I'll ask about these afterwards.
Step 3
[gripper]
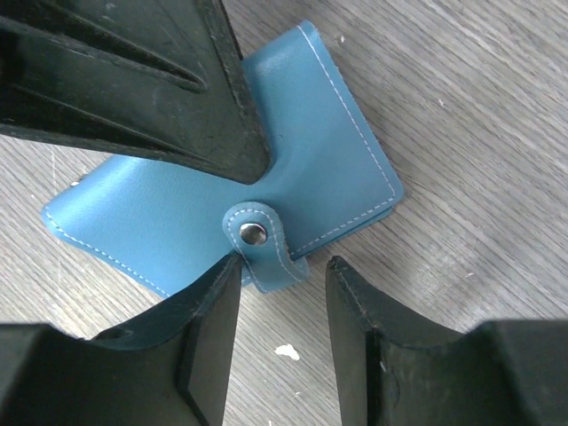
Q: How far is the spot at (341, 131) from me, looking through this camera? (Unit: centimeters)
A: I'd estimate 11.9 cm.
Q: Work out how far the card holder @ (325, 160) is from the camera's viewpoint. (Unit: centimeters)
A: Roughly 12.4 cm.
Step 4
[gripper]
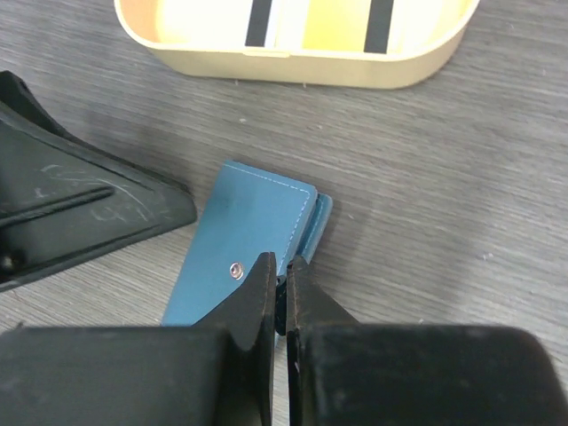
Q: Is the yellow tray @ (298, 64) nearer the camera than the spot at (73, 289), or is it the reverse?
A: The nearer one is the yellow tray @ (298, 64).
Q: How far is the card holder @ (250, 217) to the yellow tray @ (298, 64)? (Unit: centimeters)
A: 8.1 cm
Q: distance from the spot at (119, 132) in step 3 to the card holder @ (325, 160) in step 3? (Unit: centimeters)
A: It's about 6.1 cm.
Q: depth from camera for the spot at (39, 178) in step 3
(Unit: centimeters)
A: Roughly 19.0 cm.
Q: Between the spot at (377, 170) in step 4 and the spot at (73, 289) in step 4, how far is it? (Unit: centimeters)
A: Roughly 20.9 cm in a straight line.
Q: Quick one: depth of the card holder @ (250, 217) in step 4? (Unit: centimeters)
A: 19.8 cm, roughly.
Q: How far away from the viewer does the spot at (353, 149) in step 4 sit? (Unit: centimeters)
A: 21.7 cm from the camera.
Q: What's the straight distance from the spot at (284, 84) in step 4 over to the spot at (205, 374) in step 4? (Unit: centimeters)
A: Best guess: 21.7 cm.
